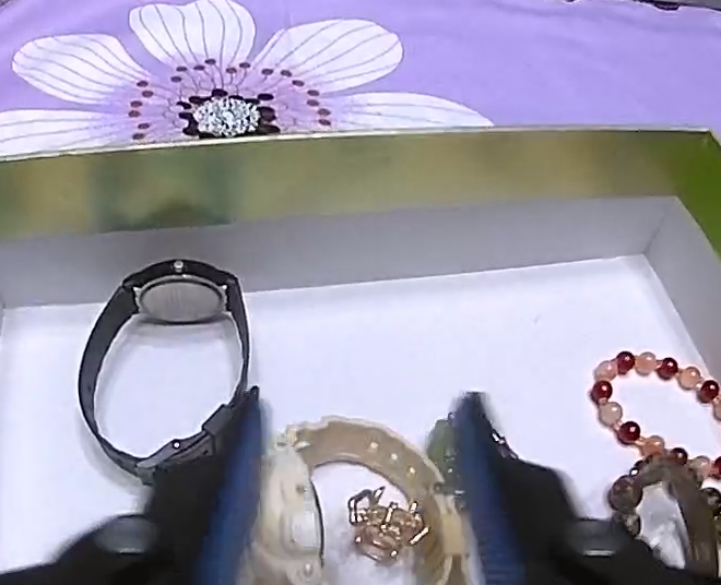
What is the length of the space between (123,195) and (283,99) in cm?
15.0

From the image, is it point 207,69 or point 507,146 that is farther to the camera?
point 207,69

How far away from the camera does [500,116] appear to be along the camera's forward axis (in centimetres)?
34.1

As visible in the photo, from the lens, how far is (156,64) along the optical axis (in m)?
0.339

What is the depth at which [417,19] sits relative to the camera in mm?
399

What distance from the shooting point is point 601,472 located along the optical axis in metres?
0.216

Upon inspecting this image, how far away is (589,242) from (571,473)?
3.90 inches

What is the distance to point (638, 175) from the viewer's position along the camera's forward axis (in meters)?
0.239

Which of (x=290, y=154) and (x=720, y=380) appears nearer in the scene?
(x=290, y=154)

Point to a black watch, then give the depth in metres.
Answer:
(181, 299), 0.221 metres

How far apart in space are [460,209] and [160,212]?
103 millimetres

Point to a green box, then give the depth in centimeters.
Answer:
(335, 163), 20.8 centimeters

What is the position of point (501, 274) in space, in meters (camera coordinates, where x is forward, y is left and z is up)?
(0.266, -0.057, 0.007)

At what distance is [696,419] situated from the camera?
23.1 cm

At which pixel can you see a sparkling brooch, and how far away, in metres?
[228,116], 0.316 metres

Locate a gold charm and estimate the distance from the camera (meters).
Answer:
[382,517], 0.187 meters

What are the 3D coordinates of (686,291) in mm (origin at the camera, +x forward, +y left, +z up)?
(256, -135, -2)

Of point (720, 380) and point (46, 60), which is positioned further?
point (46, 60)

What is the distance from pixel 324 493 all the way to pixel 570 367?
10.6cm

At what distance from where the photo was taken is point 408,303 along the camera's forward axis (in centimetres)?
25.2

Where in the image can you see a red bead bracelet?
[601, 400]

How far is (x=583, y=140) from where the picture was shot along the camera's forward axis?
0.220 meters

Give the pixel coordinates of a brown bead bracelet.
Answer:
[717,509]
